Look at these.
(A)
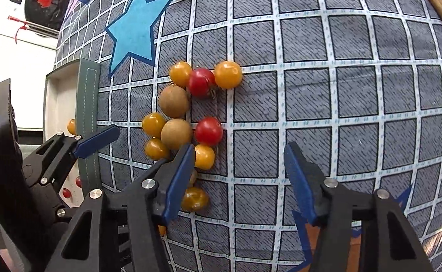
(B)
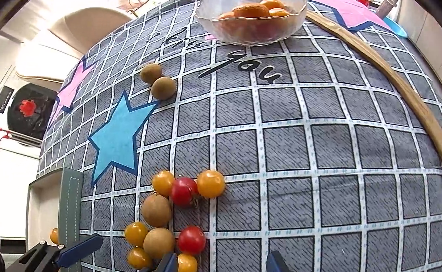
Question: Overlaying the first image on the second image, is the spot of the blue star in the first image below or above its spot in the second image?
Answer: above

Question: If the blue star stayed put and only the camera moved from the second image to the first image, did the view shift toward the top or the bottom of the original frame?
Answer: the bottom

